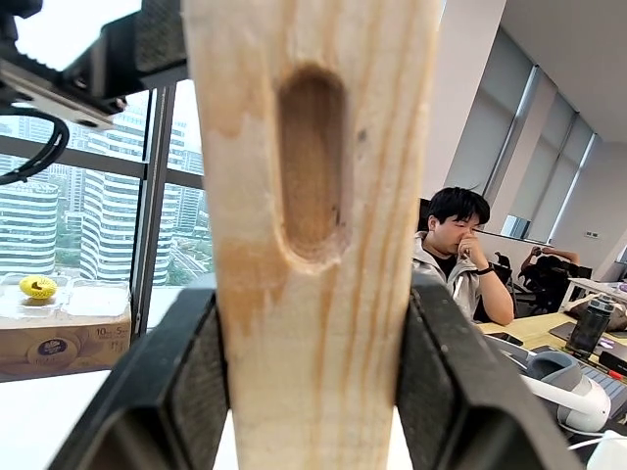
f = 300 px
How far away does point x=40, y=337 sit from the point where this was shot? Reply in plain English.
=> Point x=40, y=337 lies at roughly 1040 millimeters from the camera.
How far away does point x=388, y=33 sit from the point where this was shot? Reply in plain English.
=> Point x=388, y=33 lies at roughly 55 millimeters from the camera.
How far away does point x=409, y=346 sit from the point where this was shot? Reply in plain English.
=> Point x=409, y=346 lies at roughly 67 millimeters from the camera.
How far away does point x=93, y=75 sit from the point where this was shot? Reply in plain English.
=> Point x=93, y=75 lies at roughly 148 millimeters from the camera.
